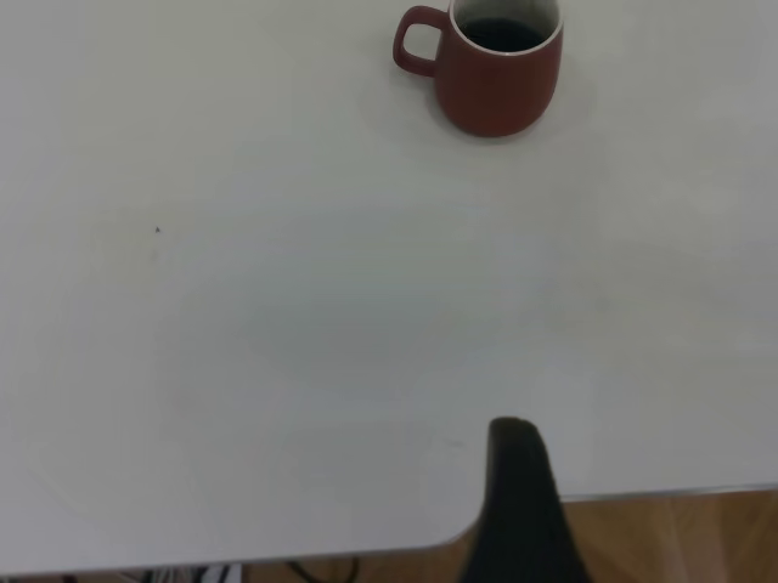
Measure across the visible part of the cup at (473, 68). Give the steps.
Actual size ≈ 12.9 cm
Edges: (402, 68), (558, 68)
Size in the image = 558 - 402 = 156 px
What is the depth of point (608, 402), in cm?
49.5
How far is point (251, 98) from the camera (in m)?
0.61
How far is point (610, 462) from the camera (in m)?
0.48
